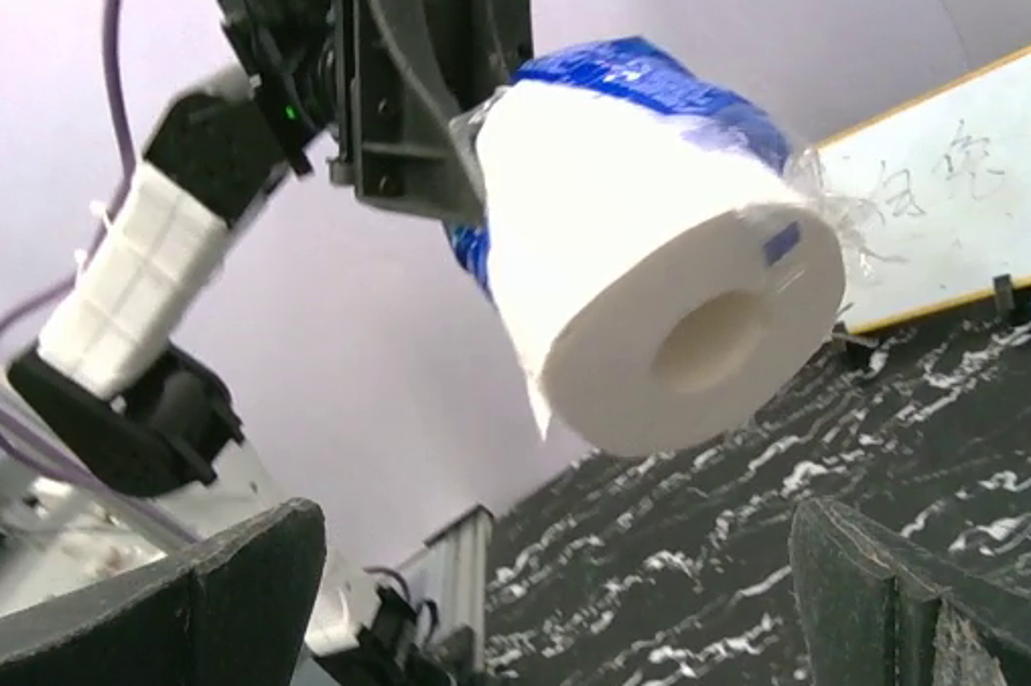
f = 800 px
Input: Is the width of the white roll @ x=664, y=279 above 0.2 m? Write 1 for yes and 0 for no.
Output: 0
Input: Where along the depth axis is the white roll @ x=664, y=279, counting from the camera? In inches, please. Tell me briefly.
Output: In this image, the depth of the white roll @ x=664, y=279 is roughly 8.8 in.
